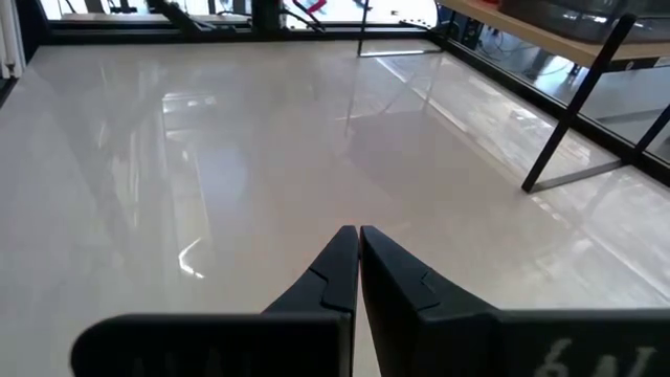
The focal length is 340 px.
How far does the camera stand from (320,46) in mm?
650

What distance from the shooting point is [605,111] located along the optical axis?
0.506 metres

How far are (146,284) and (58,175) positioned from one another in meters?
0.167

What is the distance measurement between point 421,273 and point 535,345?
0.037 meters

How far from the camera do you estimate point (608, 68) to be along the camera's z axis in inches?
11.42

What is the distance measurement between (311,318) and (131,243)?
0.282 metres

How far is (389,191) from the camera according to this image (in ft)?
1.103

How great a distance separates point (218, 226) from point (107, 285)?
87mm

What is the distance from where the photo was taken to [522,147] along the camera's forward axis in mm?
444

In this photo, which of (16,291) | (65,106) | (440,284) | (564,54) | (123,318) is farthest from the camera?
(65,106)

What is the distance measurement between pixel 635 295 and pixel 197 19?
705mm

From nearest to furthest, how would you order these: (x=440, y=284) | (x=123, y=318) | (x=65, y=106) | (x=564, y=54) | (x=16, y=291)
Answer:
(x=123, y=318), (x=440, y=284), (x=16, y=291), (x=564, y=54), (x=65, y=106)

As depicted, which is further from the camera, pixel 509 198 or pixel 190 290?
pixel 509 198

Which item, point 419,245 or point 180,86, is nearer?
point 419,245

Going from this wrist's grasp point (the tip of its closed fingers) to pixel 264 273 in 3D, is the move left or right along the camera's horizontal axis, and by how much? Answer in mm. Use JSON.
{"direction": "left", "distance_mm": 62}

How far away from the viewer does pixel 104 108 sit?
412mm

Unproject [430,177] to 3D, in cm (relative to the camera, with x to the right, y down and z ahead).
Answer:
(10.0, -1.3, 36.1)

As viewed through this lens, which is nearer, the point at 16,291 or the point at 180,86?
the point at 16,291

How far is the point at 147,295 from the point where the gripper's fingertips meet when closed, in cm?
19.5

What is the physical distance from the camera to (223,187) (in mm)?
324

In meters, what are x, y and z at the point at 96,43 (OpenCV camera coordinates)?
(-0.380, -0.234, 0.543)

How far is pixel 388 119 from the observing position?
0.458 metres

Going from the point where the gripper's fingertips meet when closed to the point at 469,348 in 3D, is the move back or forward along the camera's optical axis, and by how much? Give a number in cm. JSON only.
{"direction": "back", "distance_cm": 6.6}

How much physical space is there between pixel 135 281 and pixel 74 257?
0.182 ft

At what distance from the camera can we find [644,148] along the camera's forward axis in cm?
43.6

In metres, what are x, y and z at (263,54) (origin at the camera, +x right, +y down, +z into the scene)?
(-0.122, -0.231, 0.586)

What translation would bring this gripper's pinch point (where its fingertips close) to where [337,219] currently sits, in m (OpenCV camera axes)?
(-0.008, 0.007, 0.190)
